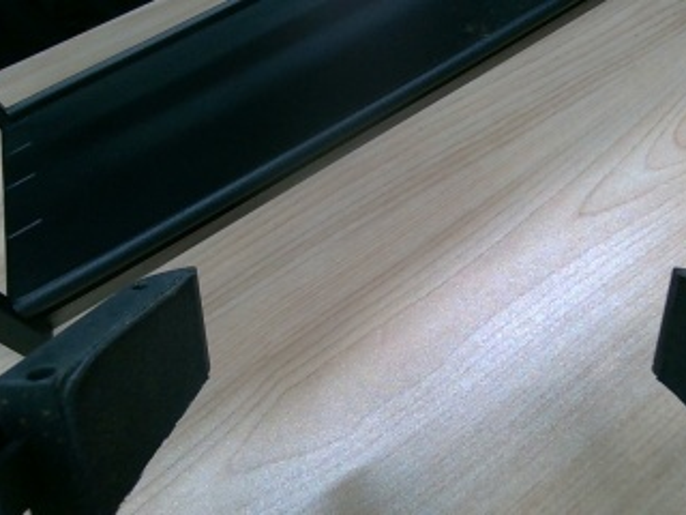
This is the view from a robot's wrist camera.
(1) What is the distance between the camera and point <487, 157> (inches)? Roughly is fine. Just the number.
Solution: 8
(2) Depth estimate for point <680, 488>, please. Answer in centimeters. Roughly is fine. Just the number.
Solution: 10
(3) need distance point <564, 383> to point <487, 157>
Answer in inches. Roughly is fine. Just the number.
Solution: 4
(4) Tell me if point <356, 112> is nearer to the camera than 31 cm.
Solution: Yep
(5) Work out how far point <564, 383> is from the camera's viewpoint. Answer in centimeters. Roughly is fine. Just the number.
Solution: 12
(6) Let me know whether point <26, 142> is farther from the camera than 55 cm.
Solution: Nope
